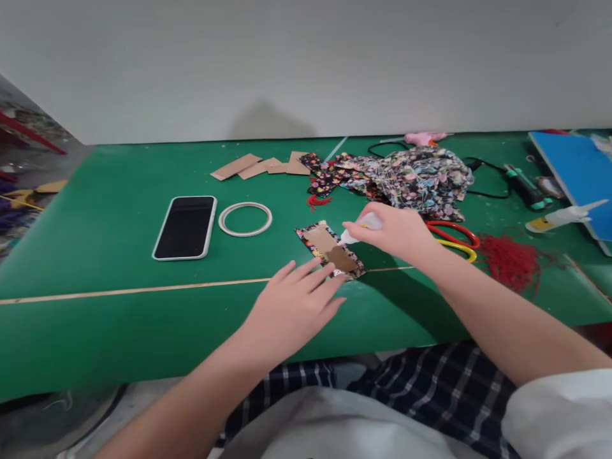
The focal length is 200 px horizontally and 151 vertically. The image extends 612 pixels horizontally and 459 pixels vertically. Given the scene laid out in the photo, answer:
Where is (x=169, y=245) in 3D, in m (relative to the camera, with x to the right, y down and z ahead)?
(-0.206, 0.032, 0.310)

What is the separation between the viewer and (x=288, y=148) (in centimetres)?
47.7

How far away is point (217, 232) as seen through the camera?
0.33 metres

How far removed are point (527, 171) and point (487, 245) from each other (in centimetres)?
32.5

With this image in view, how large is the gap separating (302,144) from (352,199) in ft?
0.80

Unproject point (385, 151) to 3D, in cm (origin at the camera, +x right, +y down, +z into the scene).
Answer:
(19.1, -24.8, 47.5)

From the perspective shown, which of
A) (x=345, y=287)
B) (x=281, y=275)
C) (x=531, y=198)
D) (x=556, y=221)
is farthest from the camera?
(x=531, y=198)

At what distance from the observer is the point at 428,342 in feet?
0.82

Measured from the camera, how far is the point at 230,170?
1.378 feet

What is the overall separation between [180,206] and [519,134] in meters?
0.87

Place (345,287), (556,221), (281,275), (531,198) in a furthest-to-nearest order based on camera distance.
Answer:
1. (531,198)
2. (556,221)
3. (345,287)
4. (281,275)

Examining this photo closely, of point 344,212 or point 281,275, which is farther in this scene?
point 344,212

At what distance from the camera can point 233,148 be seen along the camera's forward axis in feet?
1.54

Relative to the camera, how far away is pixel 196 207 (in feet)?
1.15

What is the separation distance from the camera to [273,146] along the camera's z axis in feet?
1.57

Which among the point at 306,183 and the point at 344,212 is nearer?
the point at 344,212

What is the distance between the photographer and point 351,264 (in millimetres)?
307

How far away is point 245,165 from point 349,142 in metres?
0.27

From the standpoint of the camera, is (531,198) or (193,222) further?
(531,198)

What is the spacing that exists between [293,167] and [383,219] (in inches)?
11.37

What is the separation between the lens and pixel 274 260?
0.996 feet

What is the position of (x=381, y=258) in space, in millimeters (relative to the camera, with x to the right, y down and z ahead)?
(120, 62, 315)

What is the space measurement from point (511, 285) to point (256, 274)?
0.39 m
